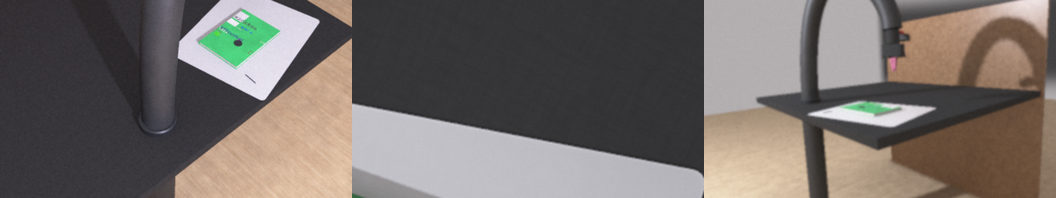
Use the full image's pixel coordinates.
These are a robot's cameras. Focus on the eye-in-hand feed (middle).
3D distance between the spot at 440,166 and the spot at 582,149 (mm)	92
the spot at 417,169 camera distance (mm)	243
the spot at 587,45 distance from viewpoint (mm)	245
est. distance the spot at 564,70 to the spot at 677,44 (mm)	70
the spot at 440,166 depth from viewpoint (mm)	245
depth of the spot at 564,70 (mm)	246
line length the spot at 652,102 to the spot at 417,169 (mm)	154
